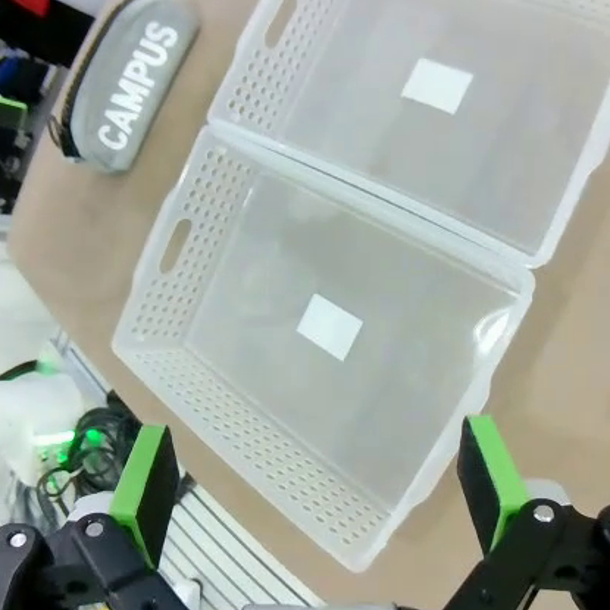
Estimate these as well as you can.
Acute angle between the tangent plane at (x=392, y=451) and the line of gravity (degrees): 89
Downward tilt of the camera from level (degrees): 57
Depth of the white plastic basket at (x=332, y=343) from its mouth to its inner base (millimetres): 72
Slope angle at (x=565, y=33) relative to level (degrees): 1
